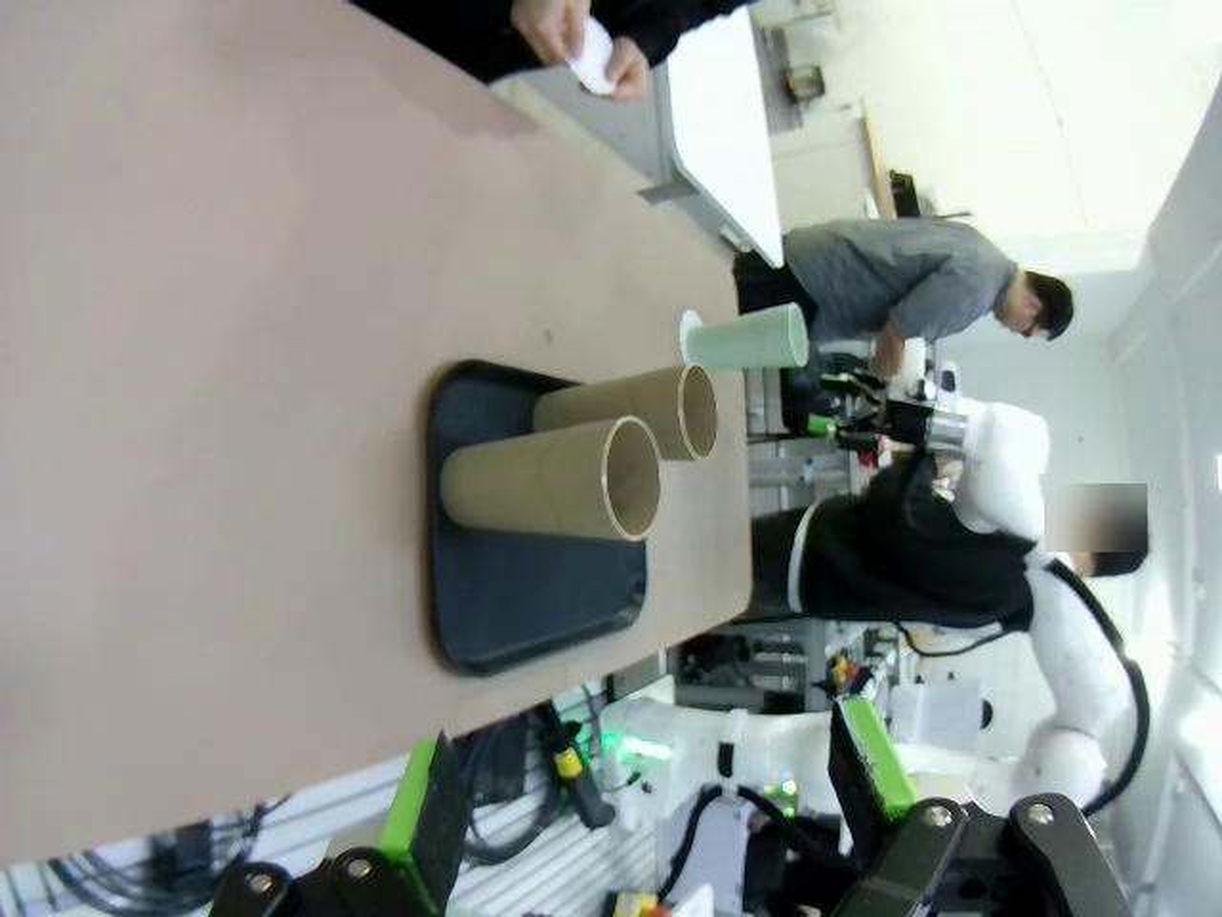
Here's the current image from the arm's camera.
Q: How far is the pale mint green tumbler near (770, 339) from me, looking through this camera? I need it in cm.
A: 89.7 centimeters
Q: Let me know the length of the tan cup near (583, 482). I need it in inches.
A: 6.7 inches
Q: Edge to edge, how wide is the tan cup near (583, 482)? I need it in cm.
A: 7.1 centimeters
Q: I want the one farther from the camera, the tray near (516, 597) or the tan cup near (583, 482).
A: the tray
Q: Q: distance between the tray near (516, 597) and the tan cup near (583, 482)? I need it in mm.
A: 199 millimeters
